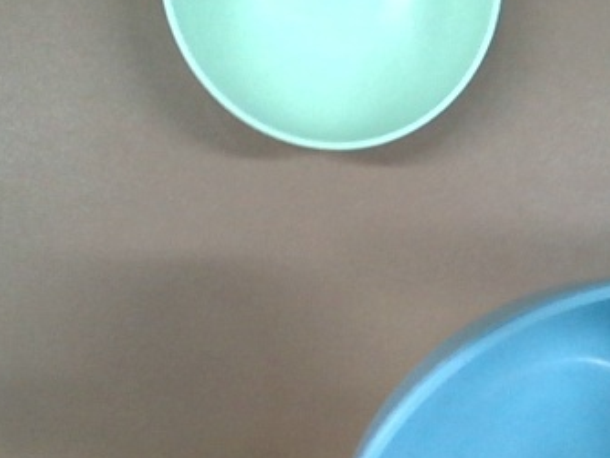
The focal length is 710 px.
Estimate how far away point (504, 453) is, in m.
0.194
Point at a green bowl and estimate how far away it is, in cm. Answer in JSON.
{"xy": [331, 10], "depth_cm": 32.7}
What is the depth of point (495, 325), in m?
0.142
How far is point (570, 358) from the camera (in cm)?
18.7
